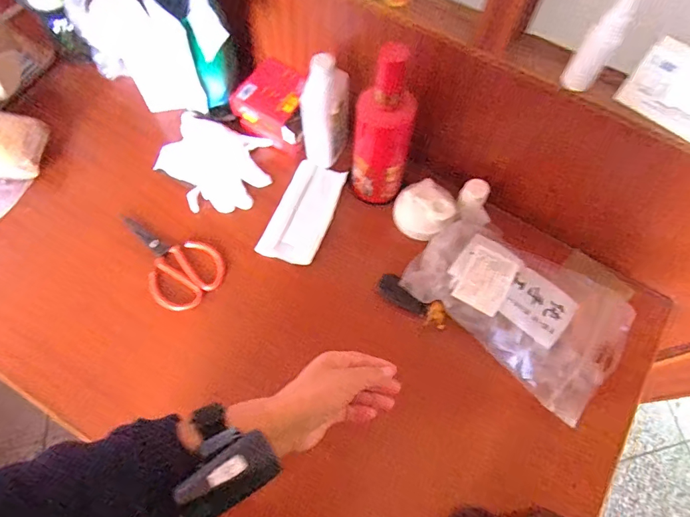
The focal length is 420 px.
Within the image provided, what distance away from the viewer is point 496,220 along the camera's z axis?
67.3 cm

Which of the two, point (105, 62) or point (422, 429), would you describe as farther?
point (105, 62)

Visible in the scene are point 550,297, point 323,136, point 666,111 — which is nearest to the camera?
point 666,111

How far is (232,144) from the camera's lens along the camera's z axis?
0.68 metres

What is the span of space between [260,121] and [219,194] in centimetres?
13.2

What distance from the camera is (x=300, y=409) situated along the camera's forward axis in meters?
0.35

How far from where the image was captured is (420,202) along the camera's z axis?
0.61 m

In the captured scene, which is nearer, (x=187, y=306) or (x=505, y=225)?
(x=187, y=306)

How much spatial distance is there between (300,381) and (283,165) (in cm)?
41.2

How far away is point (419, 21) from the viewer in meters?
0.52

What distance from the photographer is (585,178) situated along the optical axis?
572 mm

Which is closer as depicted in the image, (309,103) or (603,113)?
(603,113)

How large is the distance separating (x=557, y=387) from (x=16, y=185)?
2.779ft

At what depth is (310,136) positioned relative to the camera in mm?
640

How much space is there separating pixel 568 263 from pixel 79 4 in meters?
0.88

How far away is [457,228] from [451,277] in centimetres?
7.3

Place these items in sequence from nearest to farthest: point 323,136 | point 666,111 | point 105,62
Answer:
point 666,111, point 323,136, point 105,62

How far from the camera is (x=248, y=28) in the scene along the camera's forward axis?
68.6cm

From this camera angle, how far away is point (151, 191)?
2.149 ft

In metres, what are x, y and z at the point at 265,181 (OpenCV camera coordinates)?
(-0.127, -0.123, 0.674)

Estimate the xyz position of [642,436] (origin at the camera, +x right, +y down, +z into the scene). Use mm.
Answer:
(845, 507, 1197)

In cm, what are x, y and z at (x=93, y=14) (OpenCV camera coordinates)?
(-42.4, -41.2, 71.0)

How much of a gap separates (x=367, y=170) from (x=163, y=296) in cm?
33.7
